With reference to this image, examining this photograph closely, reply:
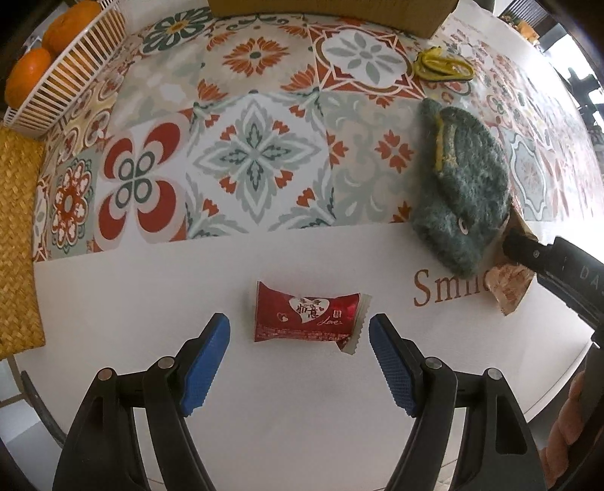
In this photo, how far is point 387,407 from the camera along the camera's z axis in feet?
0.45

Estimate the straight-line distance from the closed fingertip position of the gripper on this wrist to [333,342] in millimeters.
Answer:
29

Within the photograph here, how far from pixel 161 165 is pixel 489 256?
257mm

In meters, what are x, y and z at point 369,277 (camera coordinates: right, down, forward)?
(0.043, 0.012, 0.136)

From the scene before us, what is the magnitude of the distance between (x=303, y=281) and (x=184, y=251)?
0.252 ft

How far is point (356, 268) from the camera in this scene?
0.14 meters

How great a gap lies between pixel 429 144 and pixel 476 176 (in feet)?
0.13

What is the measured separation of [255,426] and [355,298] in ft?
0.39

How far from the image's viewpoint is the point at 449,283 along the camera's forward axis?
0.453 feet

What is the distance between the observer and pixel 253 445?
135 mm

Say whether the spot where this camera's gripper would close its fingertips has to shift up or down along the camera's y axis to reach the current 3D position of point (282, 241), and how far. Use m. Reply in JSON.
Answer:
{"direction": "up", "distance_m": 0.044}

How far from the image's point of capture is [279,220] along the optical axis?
5.30 inches

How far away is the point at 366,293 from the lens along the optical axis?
136mm

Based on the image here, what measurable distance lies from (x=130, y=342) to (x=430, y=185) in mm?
231

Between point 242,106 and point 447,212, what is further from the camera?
point 242,106

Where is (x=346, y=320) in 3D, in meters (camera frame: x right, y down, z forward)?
(0.025, 0.034, 0.118)

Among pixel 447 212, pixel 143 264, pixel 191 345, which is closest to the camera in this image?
pixel 191 345

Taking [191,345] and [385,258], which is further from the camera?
[385,258]

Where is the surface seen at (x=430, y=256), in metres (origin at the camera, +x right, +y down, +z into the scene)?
(0.087, 0.000, 0.138)

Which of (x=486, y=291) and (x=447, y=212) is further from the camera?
(x=486, y=291)

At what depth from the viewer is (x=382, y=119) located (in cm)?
13.6

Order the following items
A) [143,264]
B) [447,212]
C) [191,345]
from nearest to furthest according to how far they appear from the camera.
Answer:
[191,345] < [447,212] < [143,264]

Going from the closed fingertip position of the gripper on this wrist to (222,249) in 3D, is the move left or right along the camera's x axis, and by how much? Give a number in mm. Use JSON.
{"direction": "left", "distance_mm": 46}

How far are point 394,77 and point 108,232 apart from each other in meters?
0.26

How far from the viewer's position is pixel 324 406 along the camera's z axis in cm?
13.6

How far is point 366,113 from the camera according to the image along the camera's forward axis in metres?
0.14

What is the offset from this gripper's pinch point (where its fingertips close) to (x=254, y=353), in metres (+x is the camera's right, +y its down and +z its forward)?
(-0.028, 0.025, 0.004)
